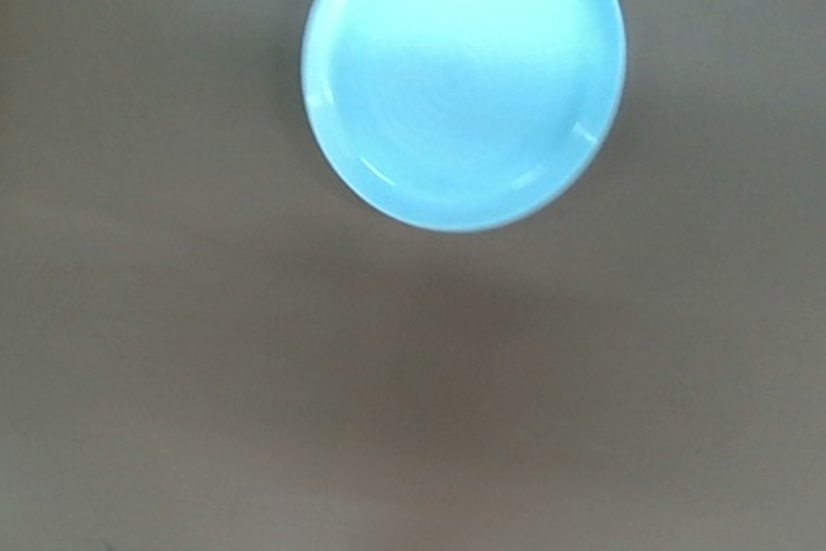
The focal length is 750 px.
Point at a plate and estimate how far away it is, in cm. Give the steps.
Position in the image: (462, 45)
Opposite edges: (303, 74), (623, 74)
Span in the image = 623 - 303 = 320 px
Actual span ~ 18.8 cm
Depth = focal length * actual span / span in the image = 750 * 18.8 / 320 = 44.1 cm
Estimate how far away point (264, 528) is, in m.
0.654
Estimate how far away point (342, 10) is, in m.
0.441
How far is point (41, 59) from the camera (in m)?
0.485
